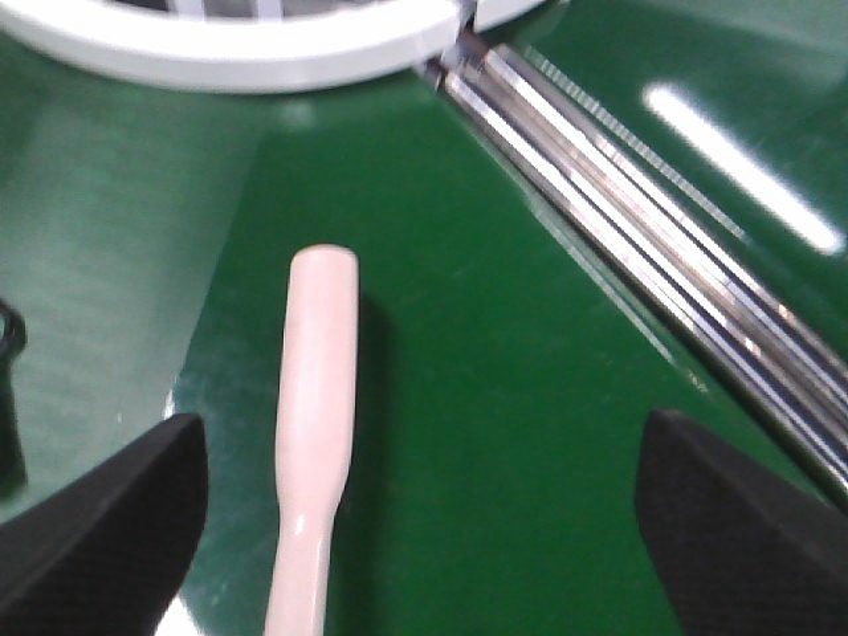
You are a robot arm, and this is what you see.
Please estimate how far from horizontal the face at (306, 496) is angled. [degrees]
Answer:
10 degrees.
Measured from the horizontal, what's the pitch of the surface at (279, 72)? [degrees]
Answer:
85 degrees.
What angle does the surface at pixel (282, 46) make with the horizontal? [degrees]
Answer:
8 degrees.
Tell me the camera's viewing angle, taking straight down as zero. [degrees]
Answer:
29 degrees.
